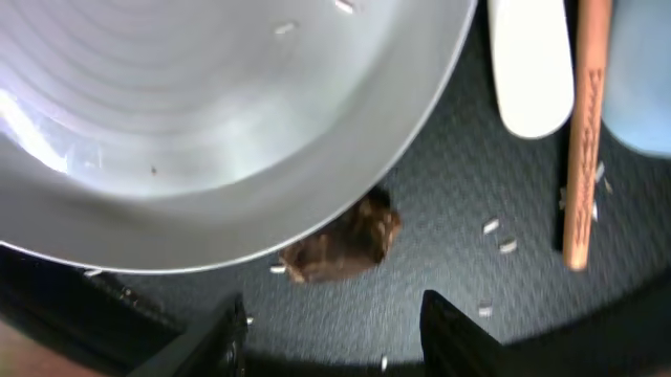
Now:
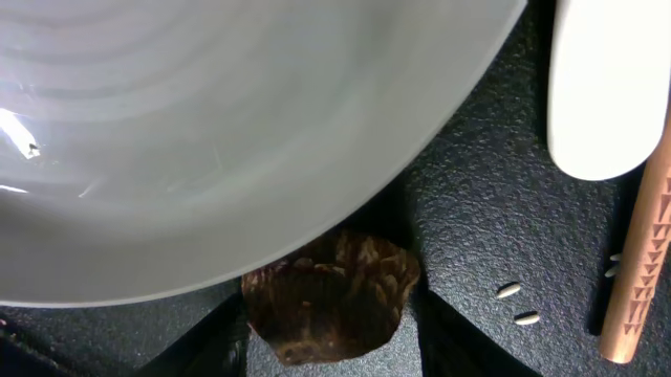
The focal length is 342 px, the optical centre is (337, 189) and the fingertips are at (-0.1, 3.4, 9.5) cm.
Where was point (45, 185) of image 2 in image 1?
[163, 196]
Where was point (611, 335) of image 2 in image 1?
[569, 249]
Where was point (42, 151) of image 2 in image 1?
[159, 173]
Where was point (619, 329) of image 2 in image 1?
[572, 241]
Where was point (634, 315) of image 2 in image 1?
[580, 229]
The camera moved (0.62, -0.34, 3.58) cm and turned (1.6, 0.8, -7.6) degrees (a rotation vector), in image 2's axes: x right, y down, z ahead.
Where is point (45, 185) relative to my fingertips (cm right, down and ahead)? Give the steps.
Match in image 1: (163, 196)
Lens distortion: small
Corrected for the turn = (163, 196) rotated by (-1.6, -0.8, 7.6) degrees = (157, 182)
Parallax in x = 157 - 45 = 112 px
Pixels from centre = 157 - 337 = -180 px
Depth = (focal length · move right - pixels from centre · move ahead) / parallax = (342 · 0.62 - (-180) · 3.58) / 112 = (212.04 - (-644.4)) / 112 = 856.44 / 112 = 7.6 cm
Right of the camera = (x - centre x) · depth / focal length = (45 - 337) · 7.6 / 342 = -6.5 cm
Down from the camera = (y - centre y) · depth / focal length = (185 - 189) · 7.6 / 342 = -0.1 cm
Offset = (right, down, depth) - fingertips = (-6.5, -0.1, 7.6) - (-0.1, 3.4, 9.5) = (-6.4, -3.5, -1.9) cm
Between the fingers? no
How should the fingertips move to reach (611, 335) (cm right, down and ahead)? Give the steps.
Match in image 1: (569, 249)
Lens distortion: small
Corrected for the turn = (569, 249) rotated by (-1.6, -0.8, 7.6) degrees = (553, 288)
Parallax in x = 553 - 611 = -58 px
Pixels from centre = 553 - 337 = 216 px
Depth = (focal length · move right - pixels from centre · move ahead) / parallax = (342 · 0.62 - 216 · 3.58) / (-58) = (212.04 - 773.28) / (-58) = -561.24 / (-58) = 9.7 cm
Right of the camera ≈ 7.9 cm
Down from the camera ≈ 4.2 cm
Offset = (right, down, depth) - fingertips = (7.9, 4.2, 9.7) - (-0.1, 3.4, 9.5) = (8.0, 0.8, 0.2) cm
Between the fingers? no
